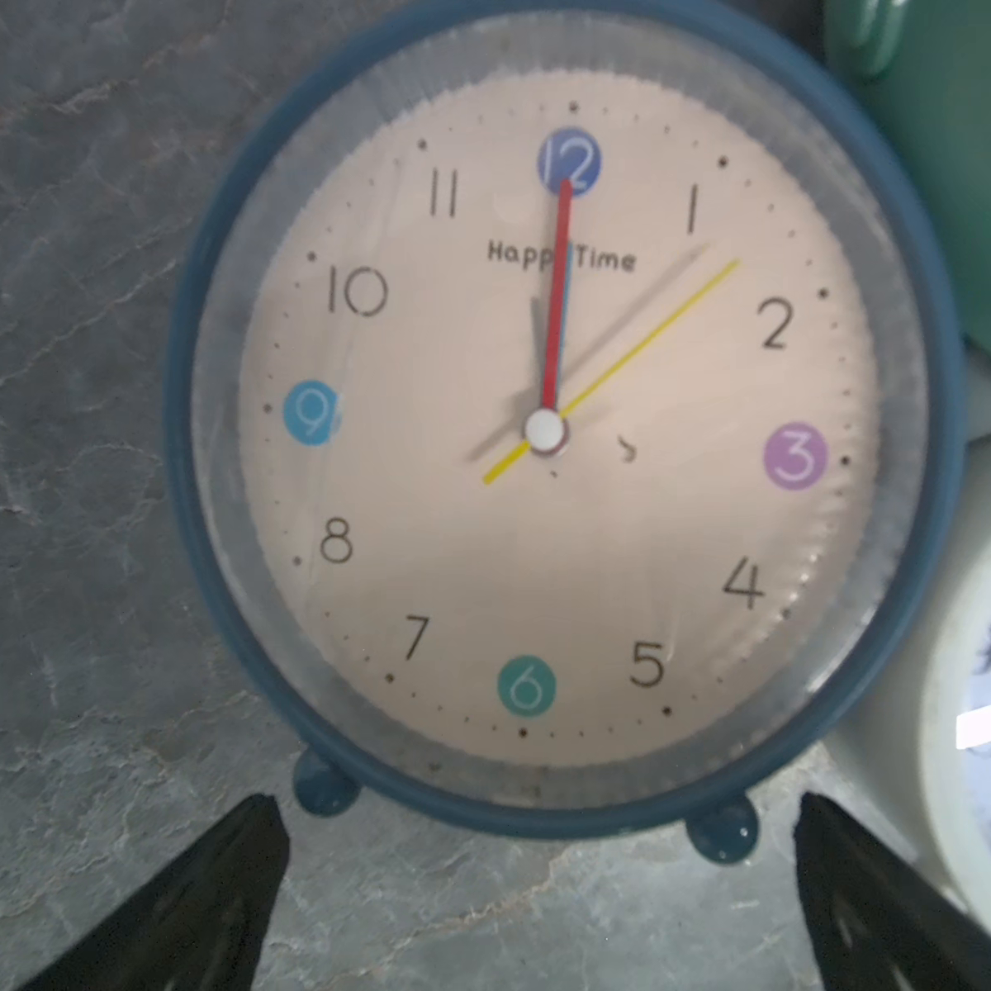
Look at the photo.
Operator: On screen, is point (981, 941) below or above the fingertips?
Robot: below
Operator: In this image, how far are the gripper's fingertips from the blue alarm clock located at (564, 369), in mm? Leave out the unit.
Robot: 72
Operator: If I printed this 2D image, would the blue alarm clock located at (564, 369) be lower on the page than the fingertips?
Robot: no
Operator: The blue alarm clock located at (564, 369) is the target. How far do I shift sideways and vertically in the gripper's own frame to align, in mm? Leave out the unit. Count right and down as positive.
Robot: [4, -64]
